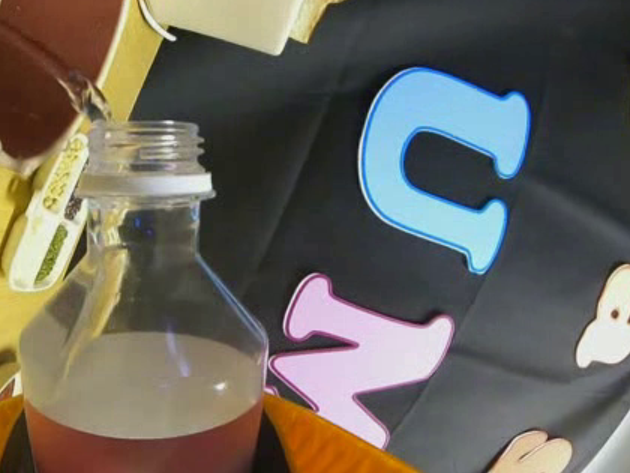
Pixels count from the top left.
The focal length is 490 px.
- estimated depth of the spot at <363, 313>: 30 inches
- the spot at <471, 350>–the spot at <222, 386> distance: 31 inches
- the spot at <471, 350> camera range: 32 inches
